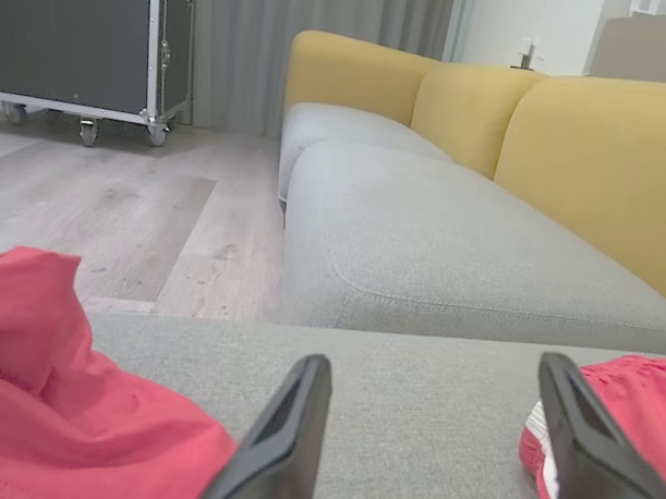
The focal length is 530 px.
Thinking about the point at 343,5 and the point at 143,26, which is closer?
the point at 143,26

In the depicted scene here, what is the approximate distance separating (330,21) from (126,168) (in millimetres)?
1747

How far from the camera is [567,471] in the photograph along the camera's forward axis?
0.08m

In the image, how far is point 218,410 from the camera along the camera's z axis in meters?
0.28

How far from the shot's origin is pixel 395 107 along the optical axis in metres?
2.75

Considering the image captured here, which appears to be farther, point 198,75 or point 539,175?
point 198,75

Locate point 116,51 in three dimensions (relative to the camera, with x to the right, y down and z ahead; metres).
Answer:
(-0.833, -0.764, 2.385)

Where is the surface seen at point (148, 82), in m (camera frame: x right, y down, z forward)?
(-0.728, -0.665, 2.430)

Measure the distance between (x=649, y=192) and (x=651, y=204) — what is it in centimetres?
2.7

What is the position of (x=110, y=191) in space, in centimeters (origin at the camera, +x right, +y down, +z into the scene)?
(-71.4, -18.0, 193.6)

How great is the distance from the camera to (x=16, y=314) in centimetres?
20.3

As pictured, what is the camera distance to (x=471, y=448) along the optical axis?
27.3cm

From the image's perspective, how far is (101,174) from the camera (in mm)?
2119

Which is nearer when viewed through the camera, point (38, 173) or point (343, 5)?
point (38, 173)

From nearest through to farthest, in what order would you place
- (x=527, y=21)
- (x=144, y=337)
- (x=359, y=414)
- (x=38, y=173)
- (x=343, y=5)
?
(x=359, y=414) → (x=144, y=337) → (x=38, y=173) → (x=527, y=21) → (x=343, y=5)

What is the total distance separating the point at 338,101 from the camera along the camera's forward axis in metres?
2.75

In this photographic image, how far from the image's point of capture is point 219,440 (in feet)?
0.74

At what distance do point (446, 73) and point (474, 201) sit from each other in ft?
4.65

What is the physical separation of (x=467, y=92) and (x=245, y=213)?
0.91 metres

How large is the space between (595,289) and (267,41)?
10.220 feet

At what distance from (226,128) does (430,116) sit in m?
1.58

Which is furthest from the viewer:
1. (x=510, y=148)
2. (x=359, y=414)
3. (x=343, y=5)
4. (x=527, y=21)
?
(x=343, y=5)

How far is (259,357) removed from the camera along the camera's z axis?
34.9cm
